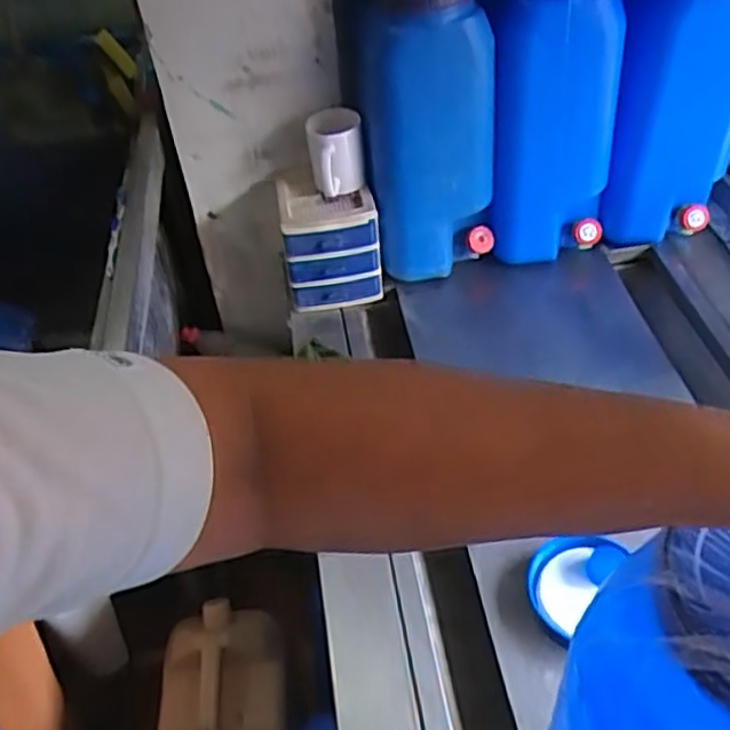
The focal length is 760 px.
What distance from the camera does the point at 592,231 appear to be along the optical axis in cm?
118.0

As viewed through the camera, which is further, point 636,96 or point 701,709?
point 636,96

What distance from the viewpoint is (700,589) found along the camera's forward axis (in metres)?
0.344

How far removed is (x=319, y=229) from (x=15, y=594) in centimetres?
85.9

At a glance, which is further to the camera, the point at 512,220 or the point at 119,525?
the point at 512,220

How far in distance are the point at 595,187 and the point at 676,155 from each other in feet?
0.394

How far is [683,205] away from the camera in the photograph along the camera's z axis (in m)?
1.185

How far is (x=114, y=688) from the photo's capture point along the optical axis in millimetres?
1110

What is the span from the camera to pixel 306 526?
32.6 centimetres

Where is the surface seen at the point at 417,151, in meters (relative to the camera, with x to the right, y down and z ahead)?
(0.071, -0.293, 1.035)

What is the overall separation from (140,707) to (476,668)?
523 millimetres

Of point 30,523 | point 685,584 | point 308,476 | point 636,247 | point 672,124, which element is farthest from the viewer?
point 636,247

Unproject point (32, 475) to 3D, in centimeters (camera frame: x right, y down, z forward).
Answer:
(-11.1, 3.7, 25.3)

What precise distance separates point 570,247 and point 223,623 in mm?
783

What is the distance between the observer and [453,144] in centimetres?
103.5

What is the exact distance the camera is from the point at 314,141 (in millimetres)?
1029

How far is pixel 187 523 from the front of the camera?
28.2cm

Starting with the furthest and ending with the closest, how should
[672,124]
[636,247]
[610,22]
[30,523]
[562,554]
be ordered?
1. [636,247]
2. [672,124]
3. [610,22]
4. [562,554]
5. [30,523]

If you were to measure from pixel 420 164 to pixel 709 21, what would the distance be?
1.335 ft

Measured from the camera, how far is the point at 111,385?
297 mm

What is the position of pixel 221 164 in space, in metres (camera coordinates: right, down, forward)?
(-0.221, -0.310, 1.157)

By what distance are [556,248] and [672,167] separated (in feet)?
0.674

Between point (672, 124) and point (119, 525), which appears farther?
point (672, 124)
